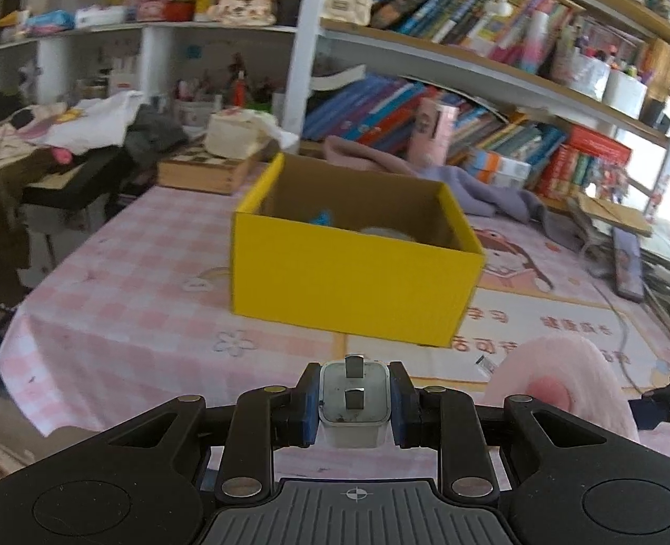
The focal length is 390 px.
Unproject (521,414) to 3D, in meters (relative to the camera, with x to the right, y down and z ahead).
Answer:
(0.043, 0.033, 0.080)

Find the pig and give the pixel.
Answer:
(563,388)

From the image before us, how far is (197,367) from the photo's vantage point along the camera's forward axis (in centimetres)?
34.1

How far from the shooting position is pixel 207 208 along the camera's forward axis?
0.60 m

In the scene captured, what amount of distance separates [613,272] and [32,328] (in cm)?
93.0

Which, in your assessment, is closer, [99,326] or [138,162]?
[99,326]

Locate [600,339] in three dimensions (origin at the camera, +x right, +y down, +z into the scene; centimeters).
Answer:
(38.0, 9.6, 46.6)

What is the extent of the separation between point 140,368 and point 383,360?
243mm

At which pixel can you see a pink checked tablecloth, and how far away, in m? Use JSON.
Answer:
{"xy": [136, 293], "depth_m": 0.401}

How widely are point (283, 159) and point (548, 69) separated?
27.12 inches

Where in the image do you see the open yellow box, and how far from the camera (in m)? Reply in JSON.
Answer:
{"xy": [352, 277], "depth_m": 0.364}

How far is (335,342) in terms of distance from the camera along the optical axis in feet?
1.28

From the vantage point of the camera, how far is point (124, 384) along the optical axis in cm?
36.5

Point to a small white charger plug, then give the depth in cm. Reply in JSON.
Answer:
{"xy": [355, 406], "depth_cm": 11.4}

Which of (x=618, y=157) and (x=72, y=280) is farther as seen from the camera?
(x=618, y=157)

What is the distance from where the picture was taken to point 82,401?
404mm

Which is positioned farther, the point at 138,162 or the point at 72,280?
the point at 138,162

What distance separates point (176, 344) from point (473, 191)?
64.9 centimetres

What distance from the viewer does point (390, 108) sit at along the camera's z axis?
833 millimetres

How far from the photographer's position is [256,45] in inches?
37.01

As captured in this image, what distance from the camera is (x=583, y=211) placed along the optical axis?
27.32 inches

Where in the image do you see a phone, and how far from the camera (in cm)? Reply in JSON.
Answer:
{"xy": [626, 264], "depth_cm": 61.3}
